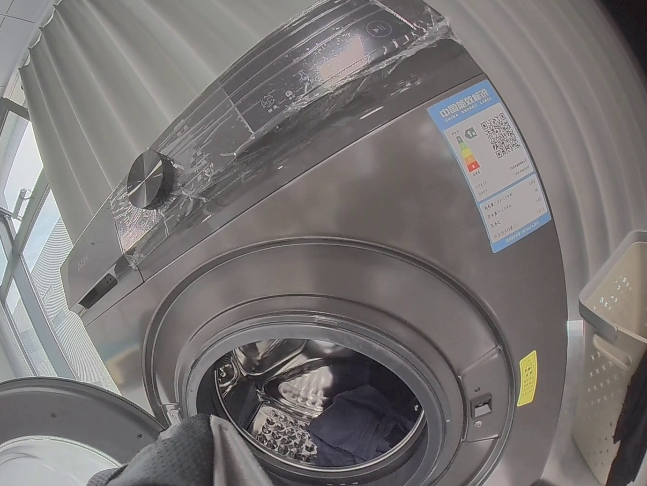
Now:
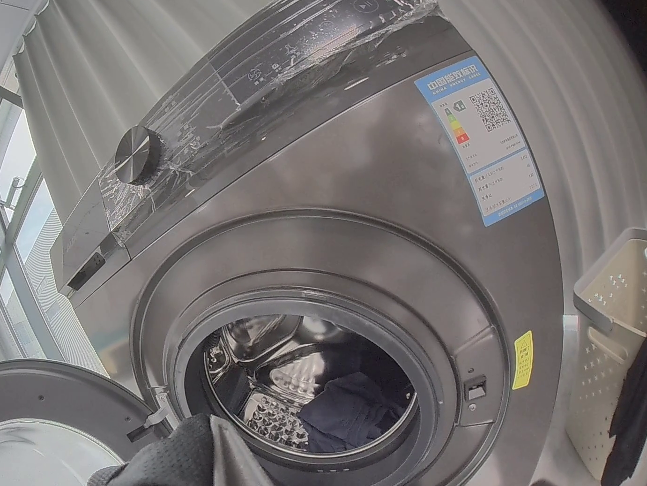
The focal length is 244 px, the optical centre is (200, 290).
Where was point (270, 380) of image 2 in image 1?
[278, 393]
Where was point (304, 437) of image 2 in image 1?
[313, 451]
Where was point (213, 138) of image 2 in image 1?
[227, 165]
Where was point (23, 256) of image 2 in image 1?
[30, 265]
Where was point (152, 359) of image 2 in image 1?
[163, 377]
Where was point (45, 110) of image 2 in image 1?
[51, 123]
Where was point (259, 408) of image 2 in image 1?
[268, 421]
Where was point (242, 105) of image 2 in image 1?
[256, 133]
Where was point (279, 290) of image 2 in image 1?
[292, 315]
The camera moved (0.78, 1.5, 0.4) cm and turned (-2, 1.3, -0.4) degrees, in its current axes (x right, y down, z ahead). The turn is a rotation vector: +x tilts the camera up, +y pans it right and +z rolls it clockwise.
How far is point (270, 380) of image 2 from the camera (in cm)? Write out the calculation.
Same point in image 1: (278, 393)
Lens distortion: too large to triangulate
Depth ≈ 59.1 cm
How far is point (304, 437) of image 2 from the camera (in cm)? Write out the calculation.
Same point in image 1: (313, 451)
Lens distortion: too large to triangulate
Depth ≈ 45.8 cm
